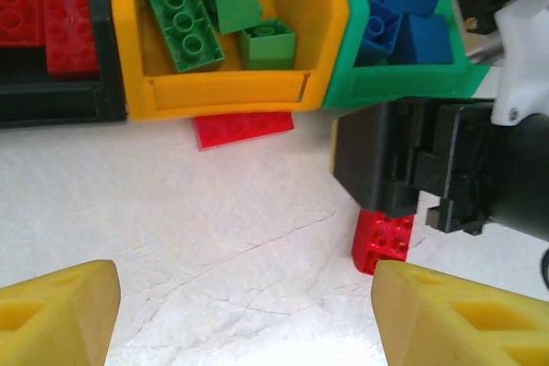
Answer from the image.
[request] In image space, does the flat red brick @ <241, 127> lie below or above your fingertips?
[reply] above
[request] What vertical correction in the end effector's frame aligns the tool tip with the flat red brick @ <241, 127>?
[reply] down 2.3 cm
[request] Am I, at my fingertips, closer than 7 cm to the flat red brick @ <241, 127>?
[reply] no
